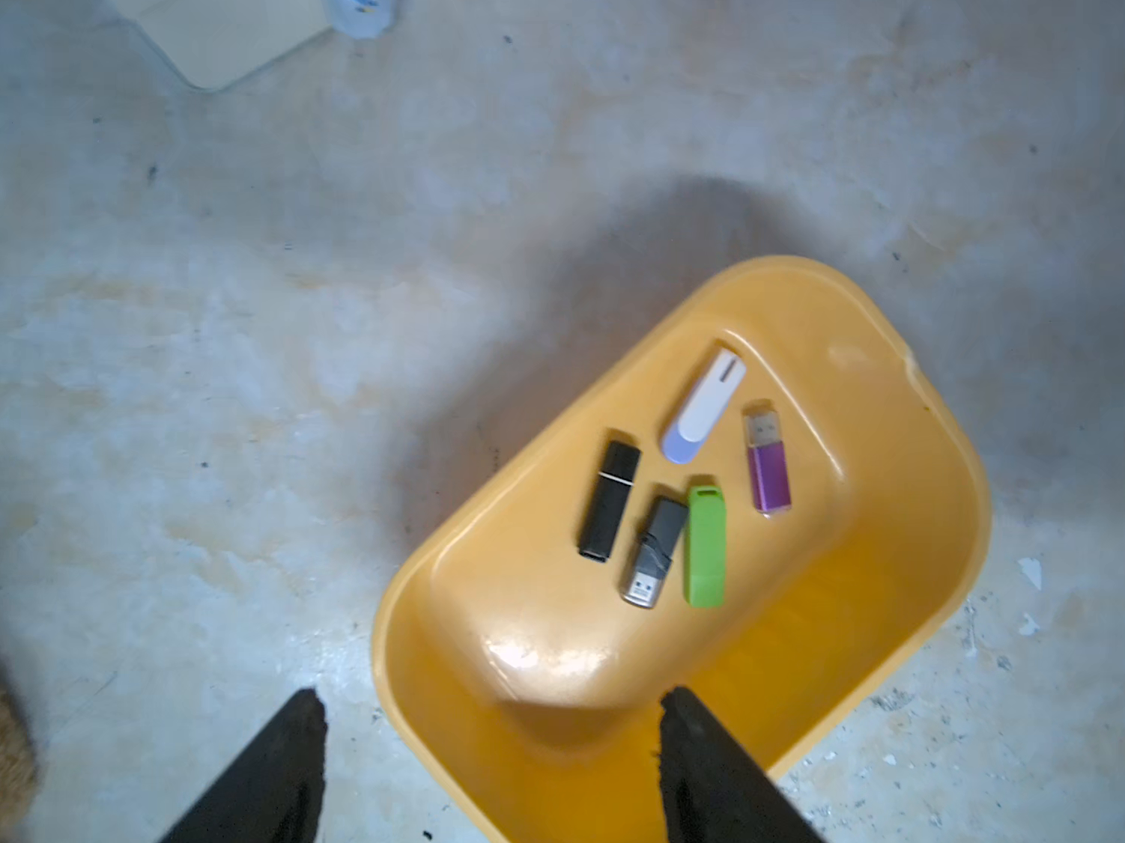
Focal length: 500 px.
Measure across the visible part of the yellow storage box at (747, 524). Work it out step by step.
Physical size ~ 23.7 cm
Edges: (451, 796), (919, 368)
Size in pixels = sqrt((919 - 451)**2 + (796 - 368)**2) = 634 px
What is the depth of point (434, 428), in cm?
25.5
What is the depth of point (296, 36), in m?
0.24
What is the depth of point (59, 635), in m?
0.25
